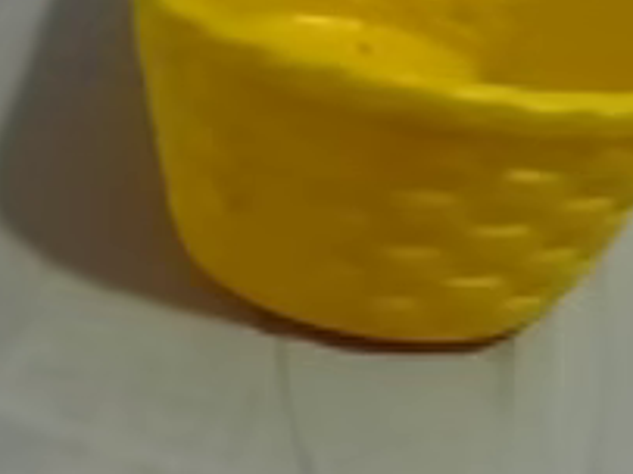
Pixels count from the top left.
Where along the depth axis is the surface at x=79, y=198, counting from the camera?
449 millimetres
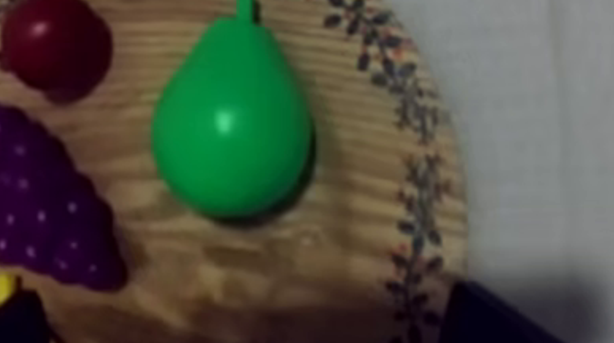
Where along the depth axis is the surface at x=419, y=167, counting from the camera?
266 millimetres
